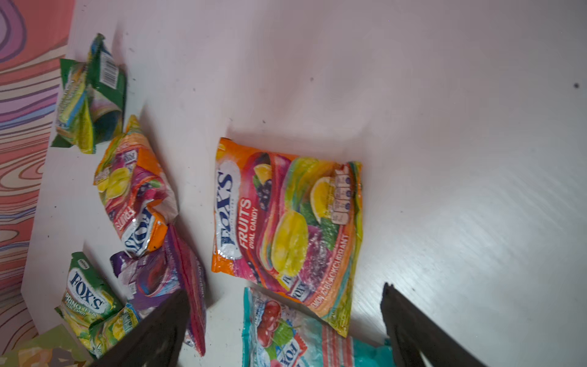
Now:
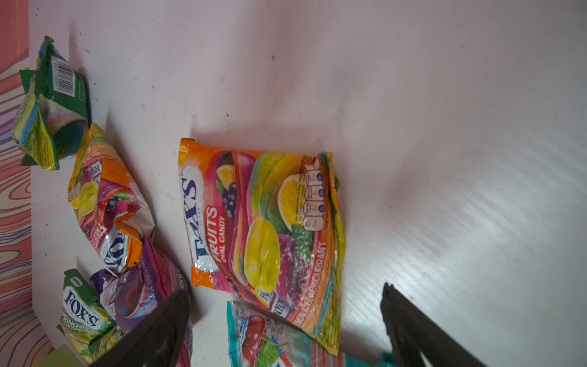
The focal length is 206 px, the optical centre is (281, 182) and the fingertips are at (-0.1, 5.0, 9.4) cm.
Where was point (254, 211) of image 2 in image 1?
[286, 205]
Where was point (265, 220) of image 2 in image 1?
[297, 213]
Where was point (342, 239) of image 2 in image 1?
[359, 234]
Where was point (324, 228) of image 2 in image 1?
[348, 223]
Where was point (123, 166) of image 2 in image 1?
[154, 157]
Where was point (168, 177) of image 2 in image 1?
[198, 171]
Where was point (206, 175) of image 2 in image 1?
[243, 171]
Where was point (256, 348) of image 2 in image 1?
[271, 329]
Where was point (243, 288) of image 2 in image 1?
[266, 273]
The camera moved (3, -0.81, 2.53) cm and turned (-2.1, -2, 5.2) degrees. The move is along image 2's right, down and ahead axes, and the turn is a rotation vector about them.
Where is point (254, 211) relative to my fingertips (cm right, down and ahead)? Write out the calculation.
In image 1: (286, 205)
Lens distortion: small
With the camera's turn undone = (286, 205) rotated by (2.1, 2, -5.2) degrees = (295, 197)
Shift in x = 295 - 254 = 41 px
Pixels from centre = 295 - 281 = 14 px
Depth = (focal length * move right - pixels from centre * move ahead) / shift = (206 * 3 - 14 * 2.53) / 41 = (618 - 35.42) / 41 = 582.58 / 41 = 14.2 cm
Right of the camera = (x - centre x) * depth / focal length = (254 - 281) * 14.2 / 206 = -1.9 cm
Down from the camera = (y - centre y) * depth / focal length = (211 - 182) * 14.2 / 206 = 2.0 cm
Offset = (right, down, depth) - fingertips = (-1.9, 2.0, 14.2) - (-0.1, 5.0, 9.4) = (-1.8, -3.0, 4.8) cm
Between the fingers? no
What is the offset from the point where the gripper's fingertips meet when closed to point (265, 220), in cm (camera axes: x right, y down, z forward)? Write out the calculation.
In image 1: (297, 213)
Lens distortion: small
With the camera's turn undone = (297, 213) rotated by (2.1, 2, -5.2) degrees = (307, 204)
Shift in x = 307 - 265 = 42 px
Pixels from centre = 307 - 281 = 26 px
Depth = (focal length * move right - pixels from centre * move ahead) / shift = (206 * 3 - 26 * 2.53) / 42 = (618 - 65.78) / 42 = 552.22 / 42 = 13.1 cm
Right of the camera ~ -1.0 cm
Down from the camera ~ 2.2 cm
Offset = (right, down, depth) - fingertips = (-1.0, 2.2, 13.1) - (-0.1, 5.0, 9.4) = (-0.9, -2.8, 3.7) cm
Between the fingers? no
